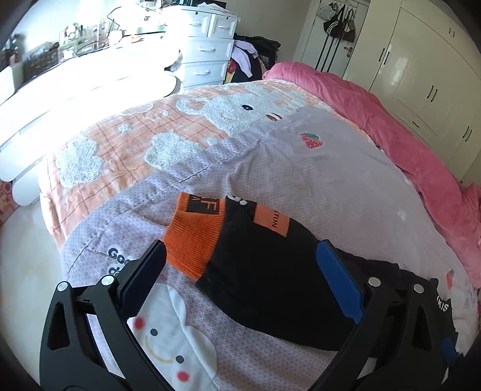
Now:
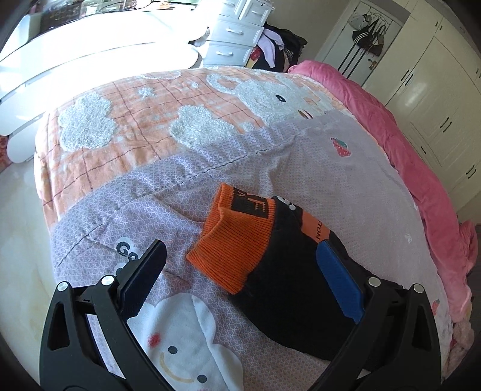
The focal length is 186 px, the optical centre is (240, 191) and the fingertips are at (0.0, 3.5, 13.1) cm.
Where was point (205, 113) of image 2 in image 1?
[174, 137]
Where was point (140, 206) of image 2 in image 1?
[122, 219]
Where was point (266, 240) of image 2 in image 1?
[217, 233]
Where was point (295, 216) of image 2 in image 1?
[245, 210]
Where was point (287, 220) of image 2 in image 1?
[237, 214]
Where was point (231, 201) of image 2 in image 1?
[186, 205]
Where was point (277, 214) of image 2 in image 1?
[228, 210]
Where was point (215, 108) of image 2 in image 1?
[183, 130]
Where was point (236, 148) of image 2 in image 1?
[199, 162]
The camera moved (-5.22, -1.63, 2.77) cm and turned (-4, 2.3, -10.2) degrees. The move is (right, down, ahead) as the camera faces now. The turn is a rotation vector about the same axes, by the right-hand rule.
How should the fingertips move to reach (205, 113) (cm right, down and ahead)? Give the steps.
Same point in image 1: (174, 137)
Lens distortion: too large to triangulate
Depth by eye ≈ 25.2 cm
Right of the camera ≈ -5.1 cm
Down from the camera ≈ -11.5 cm
Offset = (right, down, depth) - fingertips = (-5.1, -11.5, 25.2) - (0.0, 3.5, 13.1) = (-5.1, -15.0, 12.1) cm
Between the fingers? no
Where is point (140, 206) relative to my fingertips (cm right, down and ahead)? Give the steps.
Same point in image 1: (122, 219)
Lens distortion: too large to triangulate
Depth by eye ≈ 13.8 cm
Right of the camera ≈ -8.3 cm
Down from the camera ≈ 1.2 cm
Offset = (right, down, depth) - fingertips = (-8.3, 1.2, 13.8) - (0.0, 3.5, 13.1) = (-8.3, -2.3, 0.7) cm
Between the fingers? no
